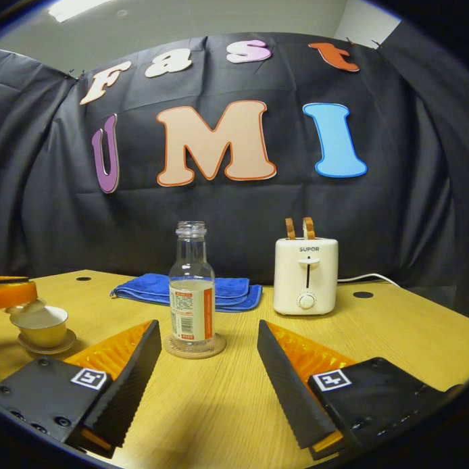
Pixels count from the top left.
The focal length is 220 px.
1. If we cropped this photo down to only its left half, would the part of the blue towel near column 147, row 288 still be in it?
yes
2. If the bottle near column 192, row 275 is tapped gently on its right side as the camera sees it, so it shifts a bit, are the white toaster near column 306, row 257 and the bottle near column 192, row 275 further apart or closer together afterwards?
further apart
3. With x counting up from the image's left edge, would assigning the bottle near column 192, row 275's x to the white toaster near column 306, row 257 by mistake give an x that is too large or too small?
too small
